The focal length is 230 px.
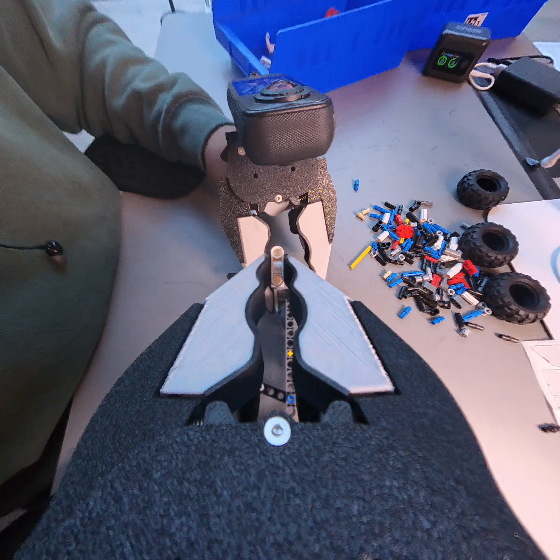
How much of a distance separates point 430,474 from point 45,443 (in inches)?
12.13

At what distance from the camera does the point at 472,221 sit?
12.10 inches

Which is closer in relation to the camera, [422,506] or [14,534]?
[422,506]

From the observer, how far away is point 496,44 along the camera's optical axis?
47.3 centimetres

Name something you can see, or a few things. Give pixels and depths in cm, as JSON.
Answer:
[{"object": "small white holed beam", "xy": [276, 266], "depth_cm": 13.5}]

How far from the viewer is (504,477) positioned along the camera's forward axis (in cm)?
20.2

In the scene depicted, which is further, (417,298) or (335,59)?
(335,59)

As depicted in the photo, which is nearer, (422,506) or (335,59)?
(422,506)

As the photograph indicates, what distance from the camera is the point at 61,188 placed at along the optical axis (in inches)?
9.17

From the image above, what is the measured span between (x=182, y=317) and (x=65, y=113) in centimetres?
36.9

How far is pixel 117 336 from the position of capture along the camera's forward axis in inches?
9.88

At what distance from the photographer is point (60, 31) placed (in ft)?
0.81

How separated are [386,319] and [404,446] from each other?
227 mm

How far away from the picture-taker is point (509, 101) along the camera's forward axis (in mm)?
403

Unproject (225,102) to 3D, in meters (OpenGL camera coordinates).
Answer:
(-0.093, 0.304, -0.402)

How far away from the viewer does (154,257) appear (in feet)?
0.94

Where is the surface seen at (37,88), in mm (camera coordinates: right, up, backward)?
(-264, 208, -255)

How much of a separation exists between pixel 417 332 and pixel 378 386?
0.22m
